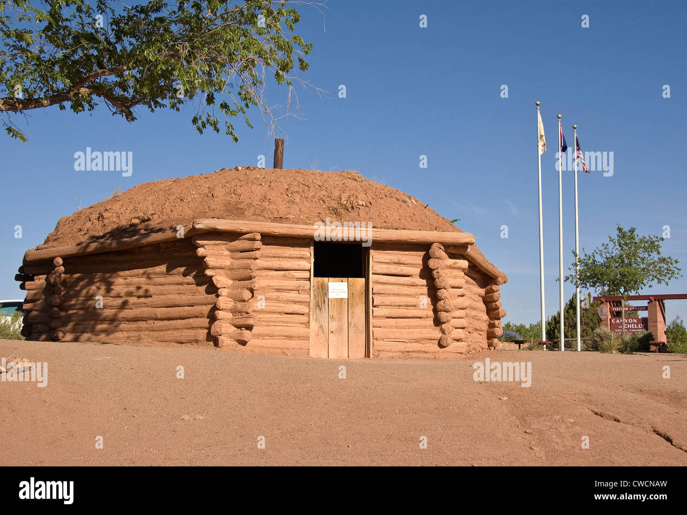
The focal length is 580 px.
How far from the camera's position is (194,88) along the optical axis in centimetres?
1044

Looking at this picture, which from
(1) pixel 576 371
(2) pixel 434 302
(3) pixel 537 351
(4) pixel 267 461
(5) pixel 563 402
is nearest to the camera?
(4) pixel 267 461

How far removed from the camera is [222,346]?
40.7 feet

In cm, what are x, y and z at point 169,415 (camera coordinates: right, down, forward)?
(-235, 214, 777)

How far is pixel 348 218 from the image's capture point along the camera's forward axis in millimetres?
14953

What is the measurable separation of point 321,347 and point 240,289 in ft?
8.24

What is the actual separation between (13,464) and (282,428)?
3.00 metres

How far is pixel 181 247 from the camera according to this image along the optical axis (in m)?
13.5

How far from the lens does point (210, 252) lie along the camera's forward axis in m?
12.8

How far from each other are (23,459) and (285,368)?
15.3 ft

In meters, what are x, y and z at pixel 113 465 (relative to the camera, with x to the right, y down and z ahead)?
(-2.42, 2.18, 6.04)

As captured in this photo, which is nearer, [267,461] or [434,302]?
[267,461]

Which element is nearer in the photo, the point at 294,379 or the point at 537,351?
the point at 294,379

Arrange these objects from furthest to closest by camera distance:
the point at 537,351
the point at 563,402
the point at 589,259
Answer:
1. the point at 589,259
2. the point at 537,351
3. the point at 563,402

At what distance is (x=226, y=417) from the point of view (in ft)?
25.5

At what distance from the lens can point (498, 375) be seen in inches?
414

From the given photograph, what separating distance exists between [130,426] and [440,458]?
391cm

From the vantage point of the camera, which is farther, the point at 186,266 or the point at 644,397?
the point at 186,266

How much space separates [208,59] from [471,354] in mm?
9456

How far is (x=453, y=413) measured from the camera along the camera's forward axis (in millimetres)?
8041

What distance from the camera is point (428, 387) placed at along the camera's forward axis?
9.31 meters

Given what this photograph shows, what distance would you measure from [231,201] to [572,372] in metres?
9.05

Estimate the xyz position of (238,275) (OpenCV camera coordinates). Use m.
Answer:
(-2.33, 0.39, 12.83)
